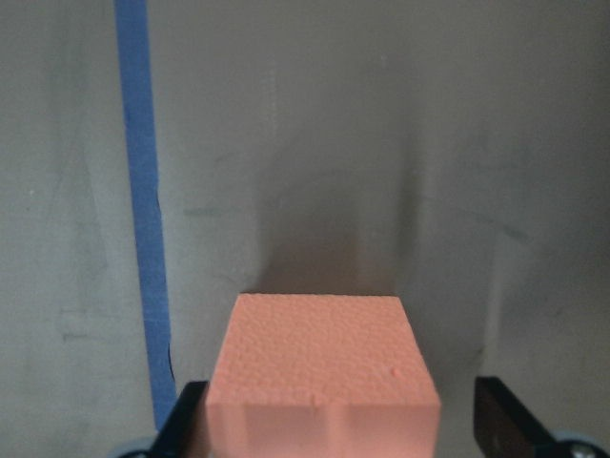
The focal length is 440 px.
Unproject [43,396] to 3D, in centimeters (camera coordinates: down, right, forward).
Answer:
(6.8, -10.8, 18.1)

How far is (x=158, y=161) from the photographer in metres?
0.15

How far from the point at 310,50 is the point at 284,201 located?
0.05 meters

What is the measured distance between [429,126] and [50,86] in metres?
0.12

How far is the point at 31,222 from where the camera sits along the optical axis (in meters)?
0.16

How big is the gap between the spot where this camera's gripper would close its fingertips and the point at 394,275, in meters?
0.05

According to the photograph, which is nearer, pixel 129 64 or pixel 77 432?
pixel 129 64

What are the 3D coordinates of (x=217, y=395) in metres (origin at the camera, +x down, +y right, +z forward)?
(0.041, -0.022, 0.109)

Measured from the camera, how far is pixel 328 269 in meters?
0.16

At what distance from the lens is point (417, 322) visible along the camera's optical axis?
168 mm

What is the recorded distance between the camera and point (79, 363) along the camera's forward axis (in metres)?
0.17

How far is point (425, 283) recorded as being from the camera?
0.534 feet

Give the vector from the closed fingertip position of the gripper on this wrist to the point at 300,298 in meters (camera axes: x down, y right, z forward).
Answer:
(-0.033, -0.014, 0.001)

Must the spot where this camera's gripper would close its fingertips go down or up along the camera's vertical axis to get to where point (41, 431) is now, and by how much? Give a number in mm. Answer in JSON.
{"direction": "down", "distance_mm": 27}

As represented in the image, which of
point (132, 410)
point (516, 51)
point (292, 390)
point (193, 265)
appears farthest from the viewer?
point (132, 410)

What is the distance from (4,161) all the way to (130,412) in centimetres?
10.8

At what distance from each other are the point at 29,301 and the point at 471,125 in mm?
172

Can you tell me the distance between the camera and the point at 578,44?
0.450 feet

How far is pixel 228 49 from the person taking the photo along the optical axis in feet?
0.46

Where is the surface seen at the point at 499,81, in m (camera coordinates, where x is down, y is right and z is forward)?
(-0.048, 0.062, 0.141)

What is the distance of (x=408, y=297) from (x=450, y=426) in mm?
62

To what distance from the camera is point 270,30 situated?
5.41 inches

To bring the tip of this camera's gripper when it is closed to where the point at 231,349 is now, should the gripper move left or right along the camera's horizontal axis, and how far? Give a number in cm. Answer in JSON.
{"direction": "left", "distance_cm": 3.4}

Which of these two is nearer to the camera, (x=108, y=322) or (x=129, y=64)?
(x=129, y=64)

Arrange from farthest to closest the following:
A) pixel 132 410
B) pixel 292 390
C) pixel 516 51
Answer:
1. pixel 132 410
2. pixel 516 51
3. pixel 292 390

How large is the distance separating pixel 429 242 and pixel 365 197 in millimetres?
29

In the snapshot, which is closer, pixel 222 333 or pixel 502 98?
pixel 502 98
